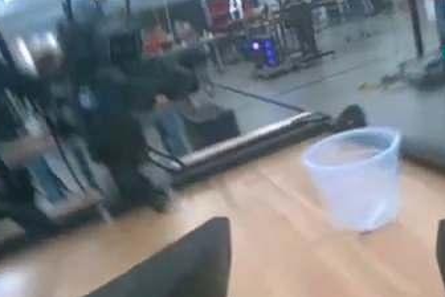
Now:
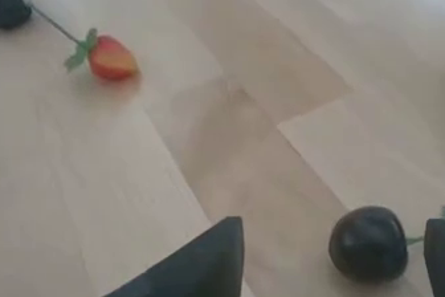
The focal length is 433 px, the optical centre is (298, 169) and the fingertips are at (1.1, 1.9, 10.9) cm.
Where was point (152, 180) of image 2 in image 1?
out of view
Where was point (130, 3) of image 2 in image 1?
[260, 293]
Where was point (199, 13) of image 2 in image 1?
out of view
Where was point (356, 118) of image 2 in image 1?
out of view
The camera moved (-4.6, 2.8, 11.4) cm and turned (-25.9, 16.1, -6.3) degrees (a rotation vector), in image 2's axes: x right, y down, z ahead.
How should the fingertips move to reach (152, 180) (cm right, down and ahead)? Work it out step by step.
Match in image 1: out of view, so can't triangulate
Depth ≈ 17.8 cm
Right of the camera = (x − centre x) × depth ÷ focal length = (152 − 298) × 17.8 ÷ 433 = -6.0 cm
Down from the camera = (y − centre y) × depth ÷ focal length = (180 − 169) × 17.8 ÷ 433 = 0.5 cm
From the fingertips = (right, down, depth) − fingertips = (-6.0, 0.5, 17.8) − (1.1, 1.9, 10.9) = (-7.1, -1.4, 6.9) cm
Between the fingers? no
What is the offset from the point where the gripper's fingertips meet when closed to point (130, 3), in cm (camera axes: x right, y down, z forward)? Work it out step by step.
Match in image 1: (260, 293)
Lens distortion: small
With the camera's turn undone = (260, 293) rotated by (25.9, -16.1, 6.3) degrees = (128, 82)
Disparity in y = 82 − 3 = 79 px
Pixels from centre = 82 − 169 = -87 px
Depth = (focal length × move down − pixels from centre × move ahead) ÷ disparity = (433 × 2.8 − (-87) × 11.4) ÷ 79 = (1212.4 − (-991.8)) ÷ 79 = 2204.2 ÷ 79 = 27.9 cm
Right of the camera = (x − centre x) × depth ÷ focal length = (130 − 298) × 27.9 ÷ 433 = -10.8 cm
Down from the camera = (y − centre y) × depth ÷ focal length = (3 − 169) × 27.9 ÷ 433 = -10.7 cm
From the fingertips = (right, down, depth) − fingertips = (-10.8, -10.7, 27.9) − (1.1, 1.9, 10.9) = (-11.9, -12.6, 17.0) cm
Between the fingers? no
